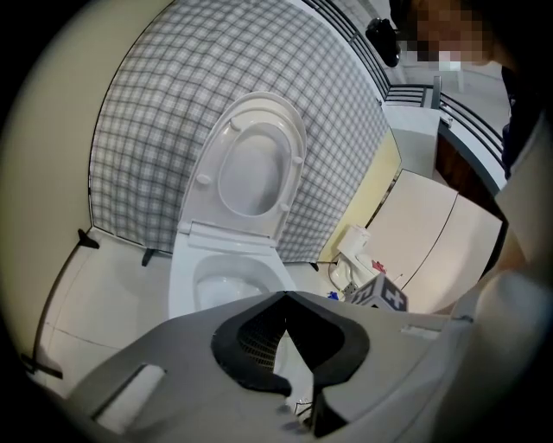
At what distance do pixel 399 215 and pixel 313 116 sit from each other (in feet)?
5.492

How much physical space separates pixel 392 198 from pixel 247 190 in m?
2.002

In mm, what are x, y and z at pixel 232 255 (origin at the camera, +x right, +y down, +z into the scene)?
(-152, 112, 411)

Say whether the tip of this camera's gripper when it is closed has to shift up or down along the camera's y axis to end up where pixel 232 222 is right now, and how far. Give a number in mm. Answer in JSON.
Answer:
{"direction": "up", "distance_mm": 51}

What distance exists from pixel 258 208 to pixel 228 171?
17.9 cm

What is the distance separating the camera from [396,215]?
1402mm

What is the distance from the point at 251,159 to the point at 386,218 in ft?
6.295

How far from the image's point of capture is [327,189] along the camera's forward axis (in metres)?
0.962

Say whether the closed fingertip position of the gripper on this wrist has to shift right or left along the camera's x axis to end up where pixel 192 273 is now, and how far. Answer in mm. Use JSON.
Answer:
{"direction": "left", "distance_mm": 216}

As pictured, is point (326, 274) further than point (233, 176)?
Yes

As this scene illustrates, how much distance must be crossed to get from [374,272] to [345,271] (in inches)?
13.80

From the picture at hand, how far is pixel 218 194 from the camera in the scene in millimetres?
368

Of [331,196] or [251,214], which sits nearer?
[251,214]

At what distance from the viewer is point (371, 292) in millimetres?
132

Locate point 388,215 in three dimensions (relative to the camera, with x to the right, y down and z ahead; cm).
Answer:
(150.9, -8.5, 148.8)

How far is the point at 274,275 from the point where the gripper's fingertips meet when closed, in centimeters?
33.9

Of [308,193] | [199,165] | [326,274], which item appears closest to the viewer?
[199,165]

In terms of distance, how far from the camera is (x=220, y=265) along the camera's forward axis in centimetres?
40.1

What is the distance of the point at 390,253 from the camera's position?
1.348 m

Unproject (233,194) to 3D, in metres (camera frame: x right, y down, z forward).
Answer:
(-0.162, -0.100, 0.449)

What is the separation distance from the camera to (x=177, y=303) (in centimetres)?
18.8

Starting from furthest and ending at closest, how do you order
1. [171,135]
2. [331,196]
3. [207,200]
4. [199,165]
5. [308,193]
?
1. [331,196]
2. [308,193]
3. [171,135]
4. [207,200]
5. [199,165]

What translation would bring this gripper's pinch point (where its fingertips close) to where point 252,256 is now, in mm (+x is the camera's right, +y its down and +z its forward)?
(-100, 68, 336)

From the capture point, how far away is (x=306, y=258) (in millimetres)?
1310

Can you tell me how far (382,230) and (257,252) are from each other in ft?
6.000

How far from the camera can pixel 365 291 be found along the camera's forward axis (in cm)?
15.3

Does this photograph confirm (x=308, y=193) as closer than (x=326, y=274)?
Yes
